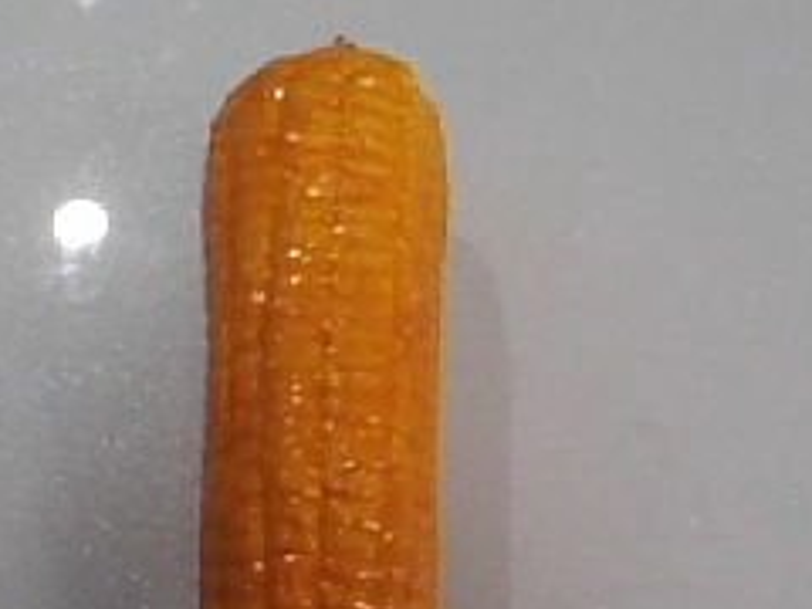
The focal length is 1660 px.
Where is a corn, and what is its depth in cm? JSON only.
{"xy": [329, 150], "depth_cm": 28.5}
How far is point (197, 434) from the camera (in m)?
0.315
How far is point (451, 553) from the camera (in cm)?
30.1
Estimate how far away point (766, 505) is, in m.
0.299
